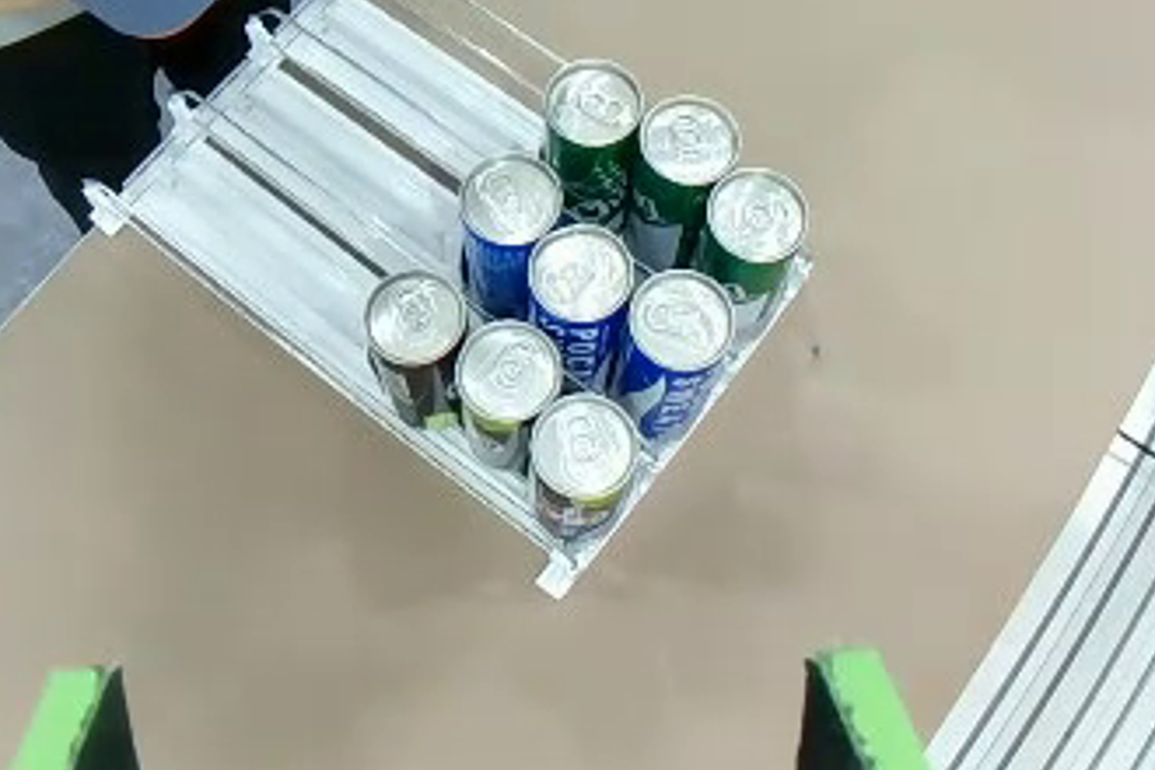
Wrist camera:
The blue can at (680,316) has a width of 0.047 m.
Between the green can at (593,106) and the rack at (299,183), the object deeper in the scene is the rack.
